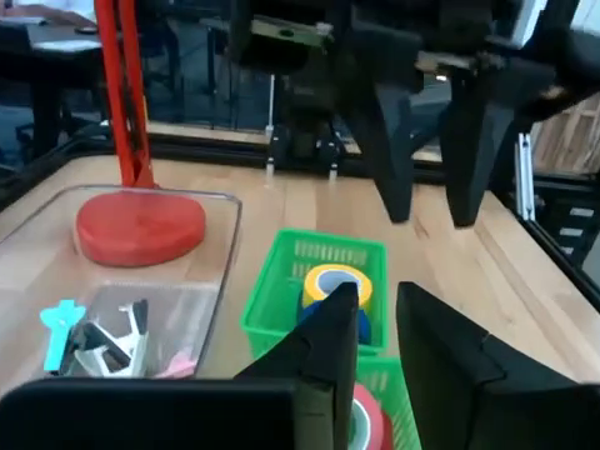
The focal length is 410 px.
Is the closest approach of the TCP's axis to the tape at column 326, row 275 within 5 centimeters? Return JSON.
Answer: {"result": false}
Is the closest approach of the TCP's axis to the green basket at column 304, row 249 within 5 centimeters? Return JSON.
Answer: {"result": false}
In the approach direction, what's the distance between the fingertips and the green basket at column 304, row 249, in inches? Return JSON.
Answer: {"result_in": 12.2}
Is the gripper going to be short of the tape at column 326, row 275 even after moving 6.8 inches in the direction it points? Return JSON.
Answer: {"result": true}
